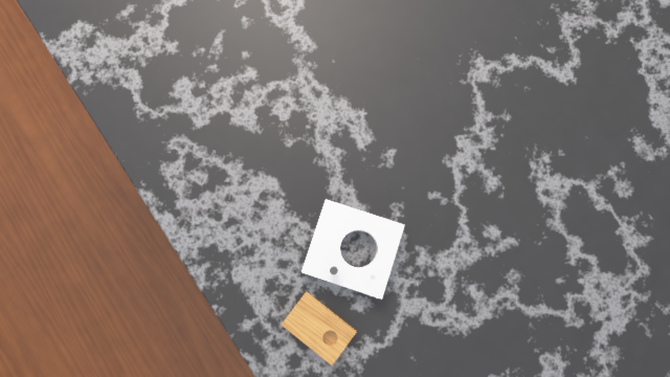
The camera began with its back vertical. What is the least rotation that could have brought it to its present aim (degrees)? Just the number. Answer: 81
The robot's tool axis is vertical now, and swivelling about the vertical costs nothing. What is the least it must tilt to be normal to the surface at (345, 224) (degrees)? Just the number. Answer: 0
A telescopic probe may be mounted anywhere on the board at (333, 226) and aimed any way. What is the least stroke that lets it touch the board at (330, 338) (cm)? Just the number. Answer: 2
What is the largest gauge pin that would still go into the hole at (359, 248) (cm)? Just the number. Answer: 4
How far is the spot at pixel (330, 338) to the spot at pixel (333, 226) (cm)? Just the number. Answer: 12
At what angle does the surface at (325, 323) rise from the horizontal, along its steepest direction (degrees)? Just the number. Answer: 0
